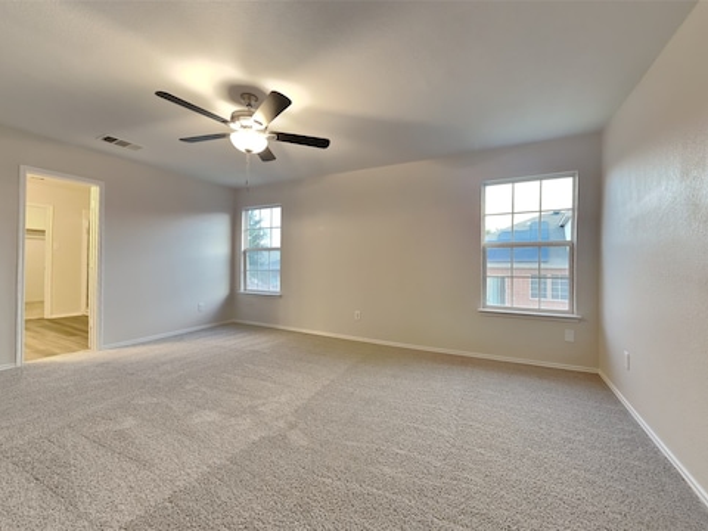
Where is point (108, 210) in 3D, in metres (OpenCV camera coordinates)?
(-3.16, -0.71, 4.04)

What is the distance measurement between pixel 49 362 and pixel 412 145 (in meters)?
4.69

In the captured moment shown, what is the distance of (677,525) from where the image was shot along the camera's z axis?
1.39 m

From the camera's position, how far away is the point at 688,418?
169cm

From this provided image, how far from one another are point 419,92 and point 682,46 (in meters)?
1.51

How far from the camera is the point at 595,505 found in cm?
149

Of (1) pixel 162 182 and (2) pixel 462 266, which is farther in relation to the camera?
(1) pixel 162 182

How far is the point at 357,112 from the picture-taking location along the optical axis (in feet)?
9.27

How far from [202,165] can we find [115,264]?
173 centimetres

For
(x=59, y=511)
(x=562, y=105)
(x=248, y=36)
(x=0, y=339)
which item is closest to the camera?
(x=59, y=511)

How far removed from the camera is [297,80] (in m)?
2.31

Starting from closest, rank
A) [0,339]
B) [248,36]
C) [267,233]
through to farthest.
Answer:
[248,36], [0,339], [267,233]

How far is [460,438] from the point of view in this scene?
6.72 ft

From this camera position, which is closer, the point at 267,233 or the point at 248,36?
the point at 248,36

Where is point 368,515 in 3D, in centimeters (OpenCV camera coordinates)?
(6, 112, 142)

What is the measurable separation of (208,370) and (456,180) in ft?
11.6

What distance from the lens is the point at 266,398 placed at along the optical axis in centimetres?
260

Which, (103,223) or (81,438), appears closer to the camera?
(81,438)

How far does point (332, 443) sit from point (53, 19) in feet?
9.57

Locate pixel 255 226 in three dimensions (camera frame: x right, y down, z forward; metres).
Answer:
(-1.78, -0.71, 5.70)

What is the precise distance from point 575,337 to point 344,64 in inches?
134

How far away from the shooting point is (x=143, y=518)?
137 cm

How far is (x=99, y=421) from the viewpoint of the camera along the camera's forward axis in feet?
7.17
